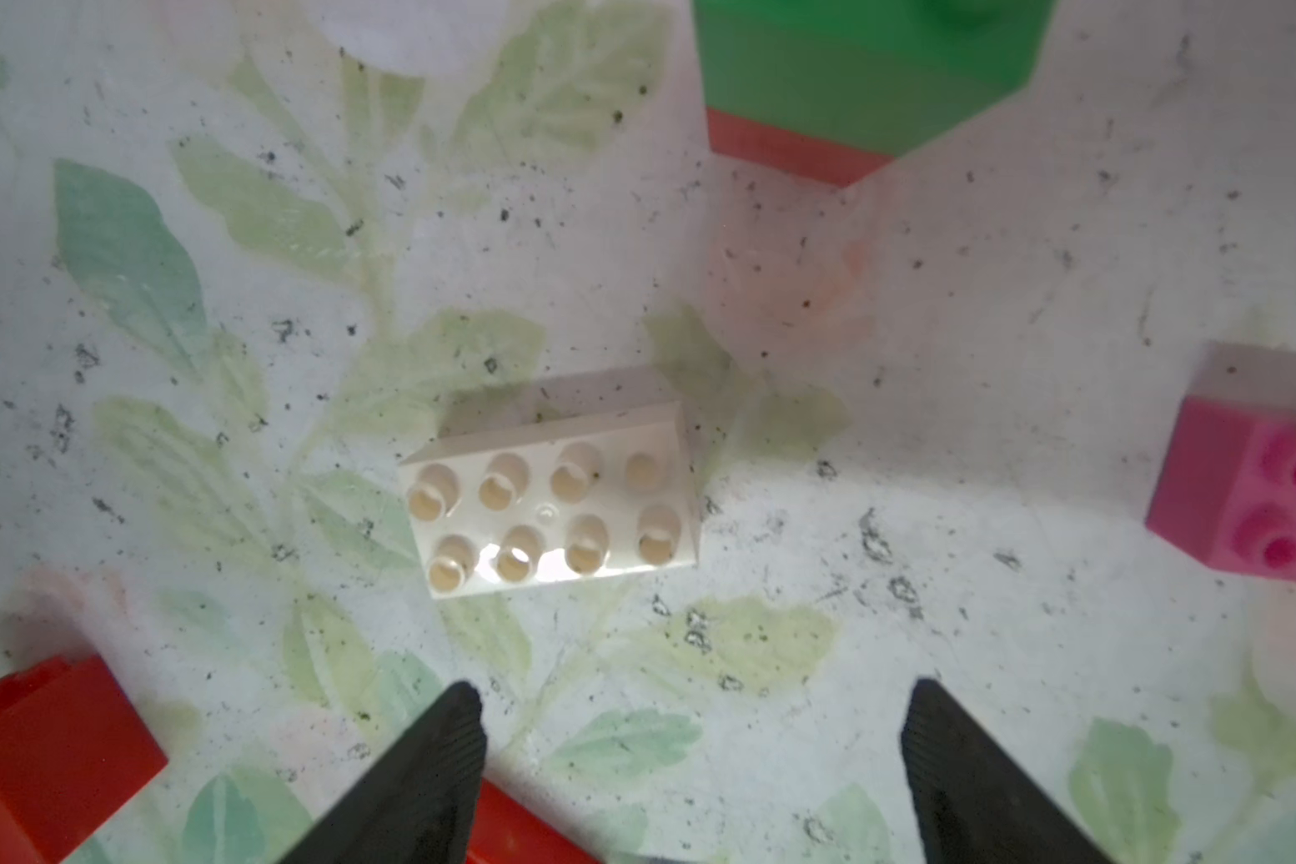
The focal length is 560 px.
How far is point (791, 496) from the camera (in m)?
0.141
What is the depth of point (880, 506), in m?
0.140
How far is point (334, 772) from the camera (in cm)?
16.8
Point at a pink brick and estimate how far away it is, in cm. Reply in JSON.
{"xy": [1277, 497], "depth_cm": 11.5}
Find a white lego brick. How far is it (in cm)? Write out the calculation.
Location: (565, 500)
Edges: (412, 525), (693, 482)
Span in pixels = √((693 − 412)² + (525 − 482)²) = 284 px
Physical span ≈ 6.4 cm
Depth = focal length × physical span / span in pixels = 560 × 6.4 / 284 = 12.6 cm
